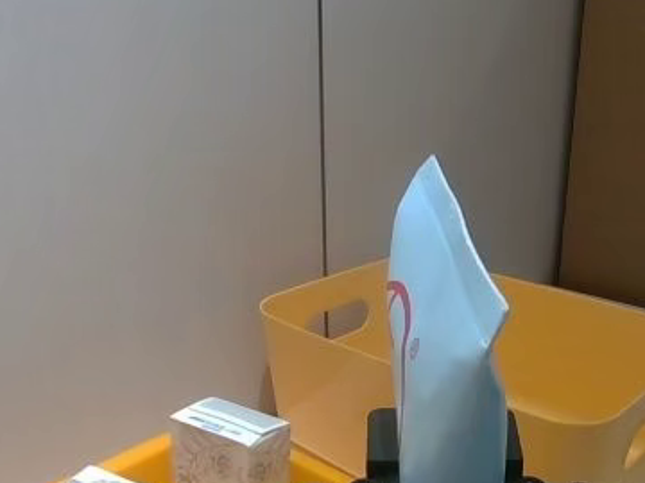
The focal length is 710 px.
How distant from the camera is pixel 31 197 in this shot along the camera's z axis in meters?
0.441

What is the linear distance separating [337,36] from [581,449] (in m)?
0.382

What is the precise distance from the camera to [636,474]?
43.4 centimetres

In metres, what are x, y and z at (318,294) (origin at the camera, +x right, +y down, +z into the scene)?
(-0.003, 0.046, 0.610)

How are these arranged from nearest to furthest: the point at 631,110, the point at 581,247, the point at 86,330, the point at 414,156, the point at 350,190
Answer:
the point at 86,330
the point at 350,190
the point at 414,156
the point at 631,110
the point at 581,247

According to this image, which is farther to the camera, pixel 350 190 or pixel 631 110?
pixel 631 110

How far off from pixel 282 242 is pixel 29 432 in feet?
0.761

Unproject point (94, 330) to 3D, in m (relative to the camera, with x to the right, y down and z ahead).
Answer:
(-0.149, 0.059, 0.485)

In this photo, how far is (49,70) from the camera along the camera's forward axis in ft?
1.429

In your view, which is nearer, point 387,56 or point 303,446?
point 303,446

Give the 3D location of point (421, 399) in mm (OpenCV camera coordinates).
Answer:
(20, 32, 141)

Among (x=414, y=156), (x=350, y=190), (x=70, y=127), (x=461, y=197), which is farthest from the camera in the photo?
(x=461, y=197)

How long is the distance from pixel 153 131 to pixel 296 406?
0.744ft

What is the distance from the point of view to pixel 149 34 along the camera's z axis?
47.7cm

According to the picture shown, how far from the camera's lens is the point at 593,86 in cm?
86.4

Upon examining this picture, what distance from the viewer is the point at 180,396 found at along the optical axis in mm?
546

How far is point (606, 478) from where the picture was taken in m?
0.393

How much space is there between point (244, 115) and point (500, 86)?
1.181 feet

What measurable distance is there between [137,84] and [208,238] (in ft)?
0.395

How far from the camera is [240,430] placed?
0.399 m

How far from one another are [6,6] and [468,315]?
1.210ft

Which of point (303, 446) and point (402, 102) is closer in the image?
point (303, 446)

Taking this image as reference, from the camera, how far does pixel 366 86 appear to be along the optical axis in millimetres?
630
